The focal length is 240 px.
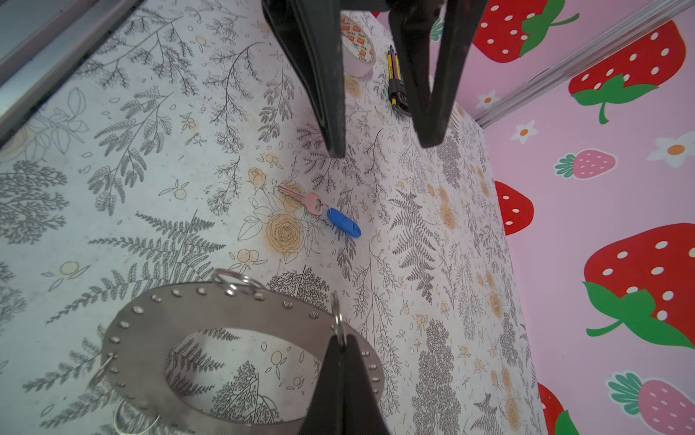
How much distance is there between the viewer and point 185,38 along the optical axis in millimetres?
238

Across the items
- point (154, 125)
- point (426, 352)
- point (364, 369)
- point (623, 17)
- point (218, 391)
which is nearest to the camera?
point (364, 369)

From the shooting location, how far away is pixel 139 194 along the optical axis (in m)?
0.18

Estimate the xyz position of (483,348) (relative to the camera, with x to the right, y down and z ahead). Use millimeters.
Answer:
(214, 196, 372)

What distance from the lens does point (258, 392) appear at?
0.18 meters

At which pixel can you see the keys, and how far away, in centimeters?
[344, 223], 27.4 centimeters

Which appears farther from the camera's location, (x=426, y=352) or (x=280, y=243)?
(x=426, y=352)

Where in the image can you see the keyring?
[211, 313]

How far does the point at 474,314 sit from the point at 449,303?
0.07 meters

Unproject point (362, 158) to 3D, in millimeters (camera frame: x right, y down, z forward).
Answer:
(27, -70, 343)

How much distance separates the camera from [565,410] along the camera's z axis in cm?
42.8

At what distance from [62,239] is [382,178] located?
314mm

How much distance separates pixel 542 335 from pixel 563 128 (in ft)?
1.49

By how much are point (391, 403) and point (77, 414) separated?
0.24m

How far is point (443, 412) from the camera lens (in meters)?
0.28

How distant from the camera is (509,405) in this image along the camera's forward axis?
0.37m

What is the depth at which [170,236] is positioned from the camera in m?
0.18

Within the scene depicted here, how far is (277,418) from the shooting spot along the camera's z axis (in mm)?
184

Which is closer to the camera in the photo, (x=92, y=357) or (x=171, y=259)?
(x=92, y=357)
